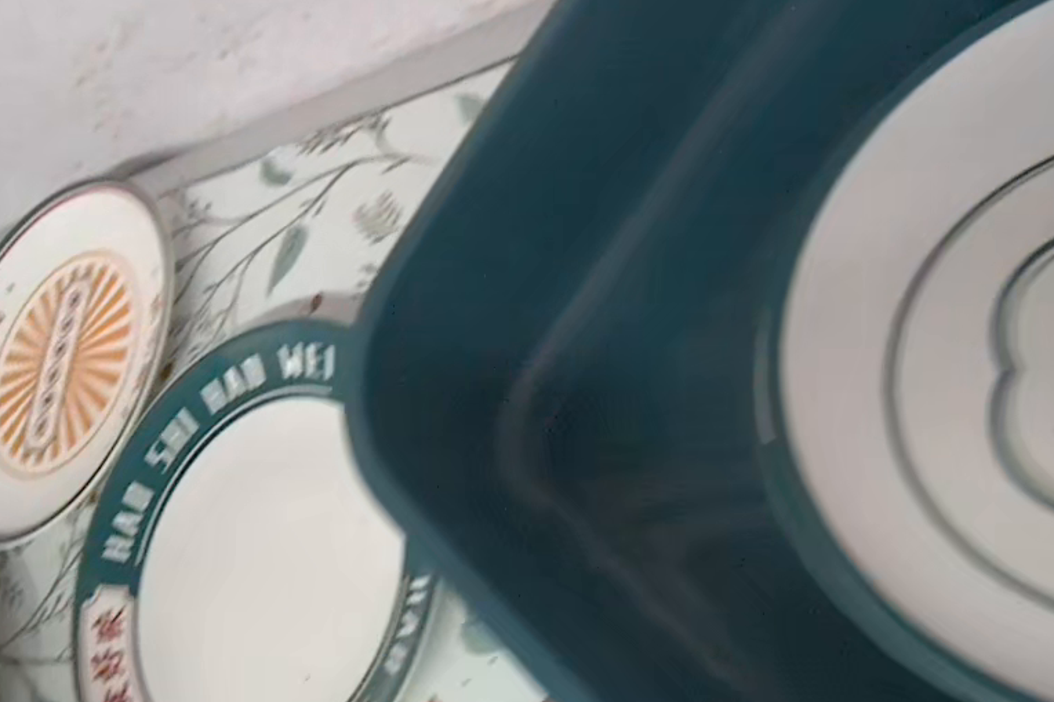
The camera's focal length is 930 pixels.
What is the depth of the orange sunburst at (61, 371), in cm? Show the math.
Actual size: about 10.9 cm
Edge pixels: (15, 470), (114, 259)
Size in pixels = sqrt((114 - 15)^2 + (470 - 259)^2) = 233 px
Distance = focal length * actual size / size in pixels = 930 * 10.9 / 233 = 43.5 cm
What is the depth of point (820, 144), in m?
0.28
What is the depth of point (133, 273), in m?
0.45
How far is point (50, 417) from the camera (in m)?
0.45
